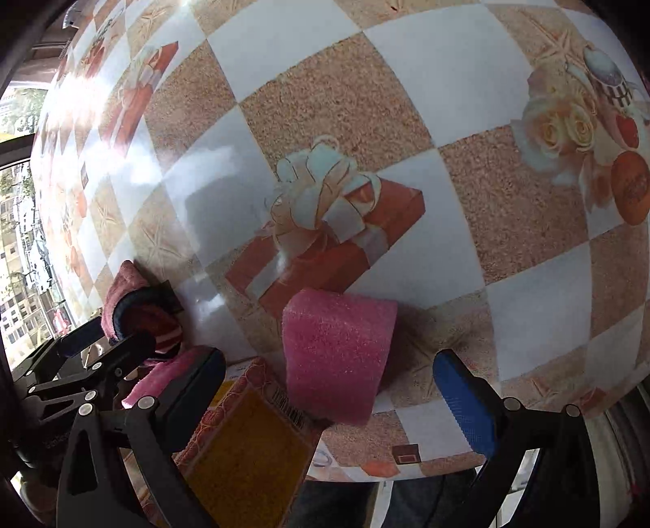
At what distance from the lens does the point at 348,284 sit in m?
0.114

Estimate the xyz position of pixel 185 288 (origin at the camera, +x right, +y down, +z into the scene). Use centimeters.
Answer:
(-9.3, 0.7, 14.5)

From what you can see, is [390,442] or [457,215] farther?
[390,442]

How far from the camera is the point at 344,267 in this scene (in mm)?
112

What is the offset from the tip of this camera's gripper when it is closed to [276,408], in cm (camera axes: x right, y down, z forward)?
(-3.3, 4.4, 0.8)

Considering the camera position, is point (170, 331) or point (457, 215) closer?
point (457, 215)

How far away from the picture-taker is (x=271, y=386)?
5.63 inches

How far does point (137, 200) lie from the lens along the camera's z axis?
13.2cm

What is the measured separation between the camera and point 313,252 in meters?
0.113

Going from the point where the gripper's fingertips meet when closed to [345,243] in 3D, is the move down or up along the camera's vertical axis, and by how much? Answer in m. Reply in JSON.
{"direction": "up", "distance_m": 0.052}

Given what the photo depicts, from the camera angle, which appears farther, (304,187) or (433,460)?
(433,460)

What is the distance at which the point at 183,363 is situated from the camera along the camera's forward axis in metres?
0.146

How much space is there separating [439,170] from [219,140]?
0.103m

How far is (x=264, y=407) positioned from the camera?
13.0 centimetres

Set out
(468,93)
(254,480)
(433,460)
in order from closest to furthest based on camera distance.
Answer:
1. (468,93)
2. (254,480)
3. (433,460)

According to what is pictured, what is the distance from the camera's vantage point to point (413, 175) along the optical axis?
0.292ft

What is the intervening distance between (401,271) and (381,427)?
110mm

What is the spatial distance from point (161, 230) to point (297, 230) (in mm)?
97

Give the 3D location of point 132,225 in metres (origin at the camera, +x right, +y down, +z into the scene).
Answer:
(-0.146, -0.039, 0.142)

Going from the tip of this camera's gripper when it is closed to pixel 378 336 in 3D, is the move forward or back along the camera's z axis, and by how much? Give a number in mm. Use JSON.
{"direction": "back", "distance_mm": 36}

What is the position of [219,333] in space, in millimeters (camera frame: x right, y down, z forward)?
(-71, 37, 151)

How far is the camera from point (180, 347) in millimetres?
168

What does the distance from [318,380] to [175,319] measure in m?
0.118

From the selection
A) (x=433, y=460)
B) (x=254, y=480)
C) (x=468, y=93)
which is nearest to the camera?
(x=468, y=93)

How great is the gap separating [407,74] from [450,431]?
0.199 m

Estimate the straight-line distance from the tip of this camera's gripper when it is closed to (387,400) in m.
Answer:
0.051

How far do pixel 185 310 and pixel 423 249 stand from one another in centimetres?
15.3
